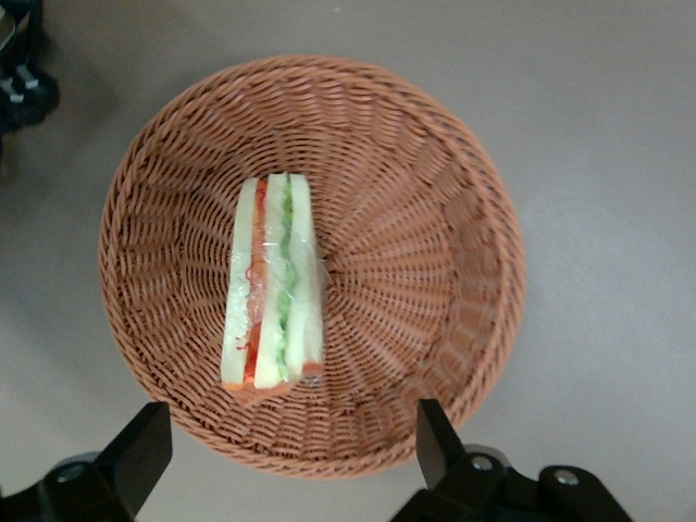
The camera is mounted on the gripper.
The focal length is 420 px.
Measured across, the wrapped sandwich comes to six centimetres.
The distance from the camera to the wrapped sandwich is twenty-four centimetres.
